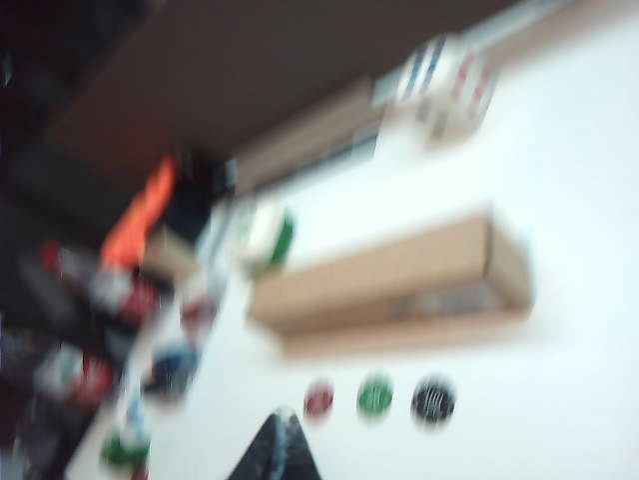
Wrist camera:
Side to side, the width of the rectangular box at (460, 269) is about 7 centimeters.
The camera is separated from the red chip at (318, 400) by 46 centimeters.
